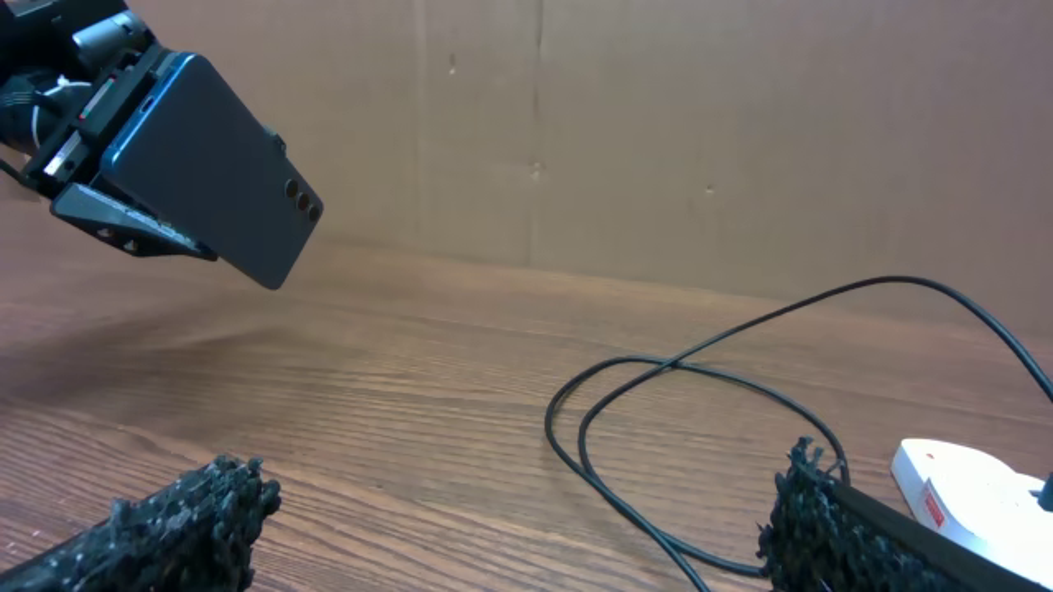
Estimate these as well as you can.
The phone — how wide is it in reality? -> 7.6 centimetres
